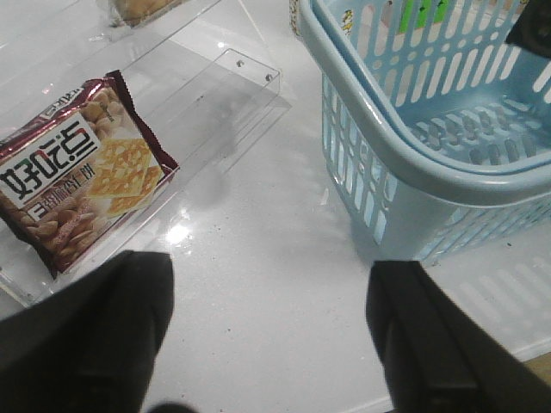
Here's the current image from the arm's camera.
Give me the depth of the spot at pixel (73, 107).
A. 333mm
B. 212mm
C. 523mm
A.
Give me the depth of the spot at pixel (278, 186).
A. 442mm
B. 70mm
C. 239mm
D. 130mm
A.
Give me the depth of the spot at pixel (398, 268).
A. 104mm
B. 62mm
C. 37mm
A.
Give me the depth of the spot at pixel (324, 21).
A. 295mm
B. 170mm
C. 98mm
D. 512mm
A.
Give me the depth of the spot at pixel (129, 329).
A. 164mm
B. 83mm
B.
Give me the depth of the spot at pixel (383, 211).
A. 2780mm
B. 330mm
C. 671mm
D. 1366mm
B.
